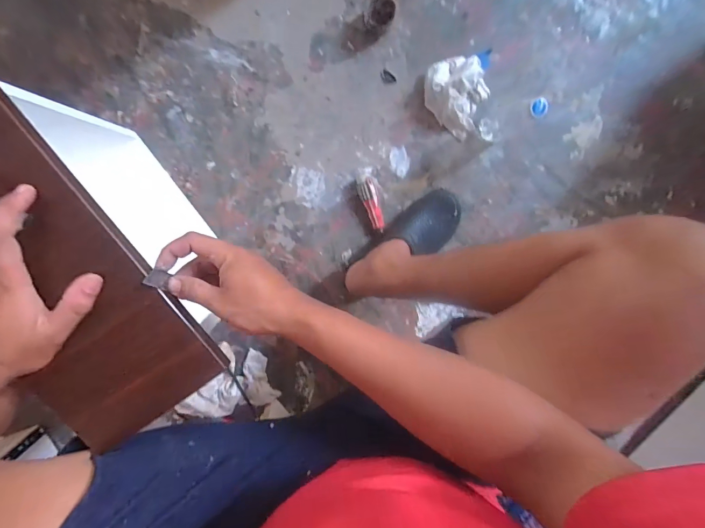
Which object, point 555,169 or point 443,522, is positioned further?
point 555,169

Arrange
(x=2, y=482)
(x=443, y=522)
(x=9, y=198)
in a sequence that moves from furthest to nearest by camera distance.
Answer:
(x=2, y=482) > (x=9, y=198) > (x=443, y=522)

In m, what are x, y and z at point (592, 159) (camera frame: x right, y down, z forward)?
(0.513, -0.224, 0.735)

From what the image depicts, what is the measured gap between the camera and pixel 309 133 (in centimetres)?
68.1

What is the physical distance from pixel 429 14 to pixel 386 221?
0.41m

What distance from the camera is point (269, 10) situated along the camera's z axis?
64.3 cm

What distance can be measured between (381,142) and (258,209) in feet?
0.94

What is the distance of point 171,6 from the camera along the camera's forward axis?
2.077 ft

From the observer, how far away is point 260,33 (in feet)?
2.12

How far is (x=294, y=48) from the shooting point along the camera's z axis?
65.4 centimetres

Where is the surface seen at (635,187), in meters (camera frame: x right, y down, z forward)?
(0.626, -0.170, 0.761)

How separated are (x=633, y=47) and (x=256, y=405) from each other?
1.09 meters

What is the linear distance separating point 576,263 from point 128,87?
789mm

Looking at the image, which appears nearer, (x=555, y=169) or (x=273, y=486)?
(x=273, y=486)

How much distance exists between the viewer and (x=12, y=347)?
0.29m

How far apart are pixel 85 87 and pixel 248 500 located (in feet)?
2.45

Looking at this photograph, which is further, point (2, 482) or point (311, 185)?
point (311, 185)

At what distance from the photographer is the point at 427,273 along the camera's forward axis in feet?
1.69

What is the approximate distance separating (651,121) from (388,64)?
26.37 inches

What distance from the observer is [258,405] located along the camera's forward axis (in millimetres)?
752

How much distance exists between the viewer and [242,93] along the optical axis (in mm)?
662

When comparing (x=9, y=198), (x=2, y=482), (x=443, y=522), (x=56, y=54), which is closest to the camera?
(x=443, y=522)

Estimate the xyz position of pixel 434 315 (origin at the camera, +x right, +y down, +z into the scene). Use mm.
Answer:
(186, 118, 784)
